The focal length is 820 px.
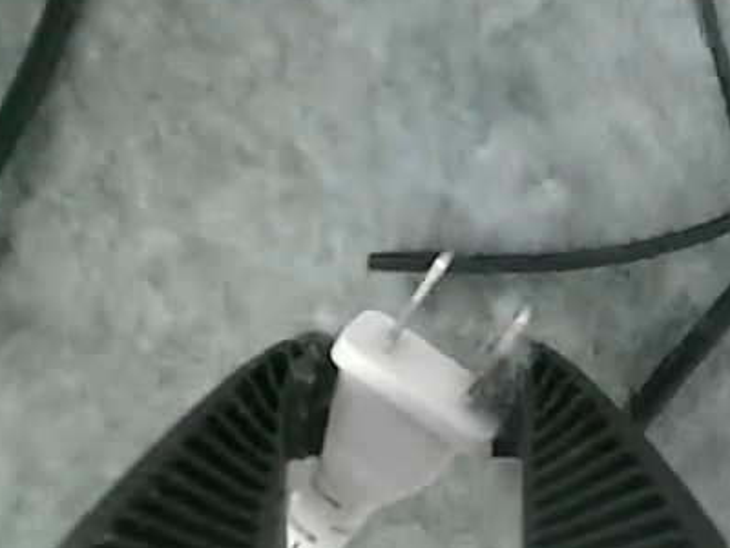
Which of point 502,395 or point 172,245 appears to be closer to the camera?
point 502,395

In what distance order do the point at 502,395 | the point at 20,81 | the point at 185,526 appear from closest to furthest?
1. the point at 185,526
2. the point at 502,395
3. the point at 20,81

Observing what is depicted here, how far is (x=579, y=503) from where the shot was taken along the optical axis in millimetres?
92

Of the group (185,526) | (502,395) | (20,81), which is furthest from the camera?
(20,81)

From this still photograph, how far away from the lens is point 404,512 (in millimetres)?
155

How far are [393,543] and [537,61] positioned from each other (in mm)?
92

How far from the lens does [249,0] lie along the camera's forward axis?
144 mm

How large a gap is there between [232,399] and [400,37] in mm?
71

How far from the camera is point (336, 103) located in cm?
14.6

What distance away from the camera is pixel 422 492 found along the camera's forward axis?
15.5 cm

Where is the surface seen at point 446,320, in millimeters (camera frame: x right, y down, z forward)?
(15, 9, 151)

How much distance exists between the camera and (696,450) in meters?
0.153

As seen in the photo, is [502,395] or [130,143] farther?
[130,143]

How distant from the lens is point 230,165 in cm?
14.7

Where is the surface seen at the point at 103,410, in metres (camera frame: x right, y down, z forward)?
(-0.046, 0.024, 0.153)

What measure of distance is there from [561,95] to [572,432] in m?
0.066

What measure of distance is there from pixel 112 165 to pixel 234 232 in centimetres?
2.4

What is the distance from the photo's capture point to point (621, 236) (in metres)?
0.148

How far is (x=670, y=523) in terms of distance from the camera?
0.086m

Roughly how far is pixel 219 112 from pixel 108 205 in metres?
0.025

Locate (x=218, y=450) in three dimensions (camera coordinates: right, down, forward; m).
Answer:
(-0.017, 0.020, 0.100)

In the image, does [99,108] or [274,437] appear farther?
[99,108]

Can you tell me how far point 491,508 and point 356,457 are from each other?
0.043 m
